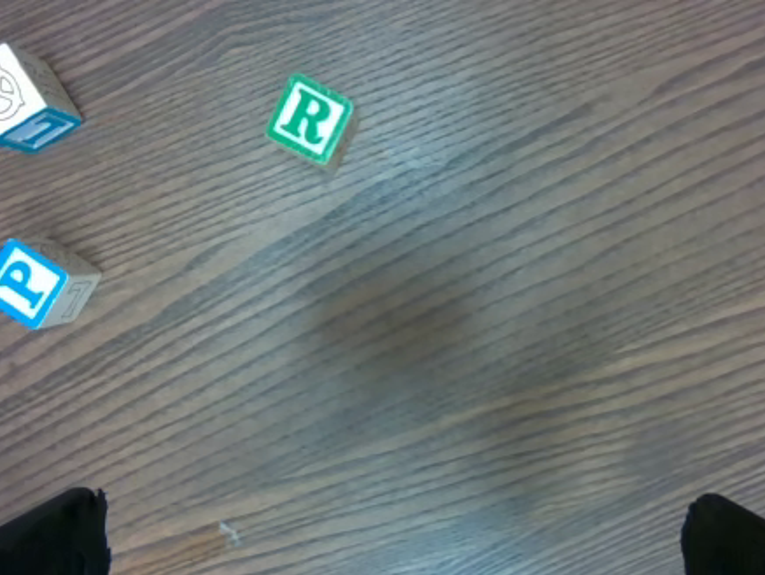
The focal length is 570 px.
| the white-faced cube located at (6, 85) vert. offset from the gripper axis, wrist cam | up by 0.060m |
| lateral correction for the white-faced cube located at (6, 85) | left |
| the white-faced cube located at (6, 85) range from camera | 0.232m |
